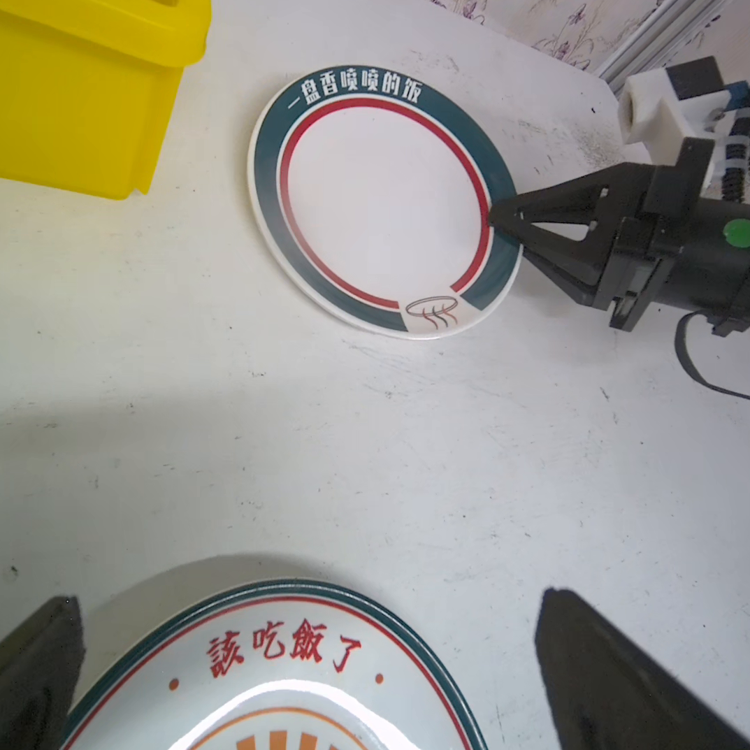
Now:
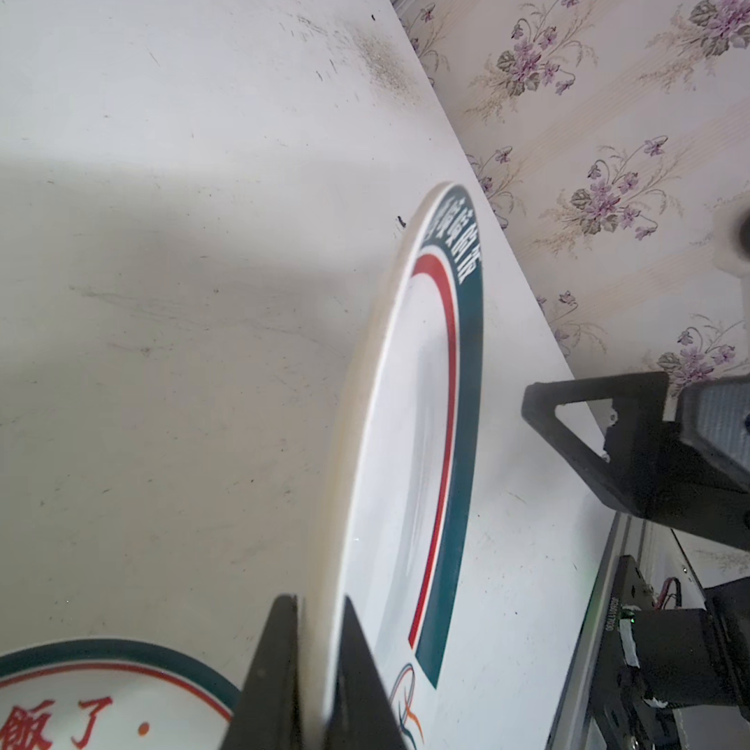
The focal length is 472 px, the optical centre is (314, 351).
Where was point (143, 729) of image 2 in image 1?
[379, 678]
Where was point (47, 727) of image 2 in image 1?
[320, 645]
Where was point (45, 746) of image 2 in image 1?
[317, 658]
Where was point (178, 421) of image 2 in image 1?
[409, 452]
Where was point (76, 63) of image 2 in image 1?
[353, 182]
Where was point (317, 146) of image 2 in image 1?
hidden
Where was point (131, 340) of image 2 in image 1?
[379, 384]
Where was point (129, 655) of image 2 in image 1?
[375, 614]
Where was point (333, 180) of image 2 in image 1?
hidden
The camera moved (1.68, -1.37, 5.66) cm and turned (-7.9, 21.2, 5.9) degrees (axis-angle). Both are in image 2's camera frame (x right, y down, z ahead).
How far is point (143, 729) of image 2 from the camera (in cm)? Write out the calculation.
In image 1: (379, 678)
Lens distortion: small, but non-square pixels can throw off triangulation
Depth by eye ≈ 14.7 cm
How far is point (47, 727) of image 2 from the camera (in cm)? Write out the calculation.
In image 1: (320, 645)
Lens distortion: small, but non-square pixels can throw off triangulation
Depth by eye ≈ 13.0 cm
